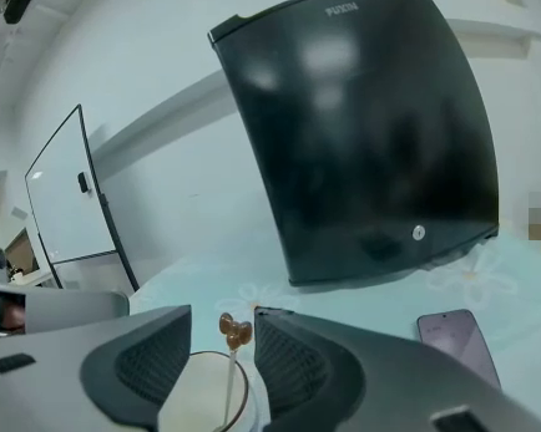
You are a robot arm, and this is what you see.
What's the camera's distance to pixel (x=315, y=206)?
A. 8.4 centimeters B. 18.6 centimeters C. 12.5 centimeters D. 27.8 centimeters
D.
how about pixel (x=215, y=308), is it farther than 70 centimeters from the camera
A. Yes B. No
B.
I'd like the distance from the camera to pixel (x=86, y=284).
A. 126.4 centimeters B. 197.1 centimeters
A.
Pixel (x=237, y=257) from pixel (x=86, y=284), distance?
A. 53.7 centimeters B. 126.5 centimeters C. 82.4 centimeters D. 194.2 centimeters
D.
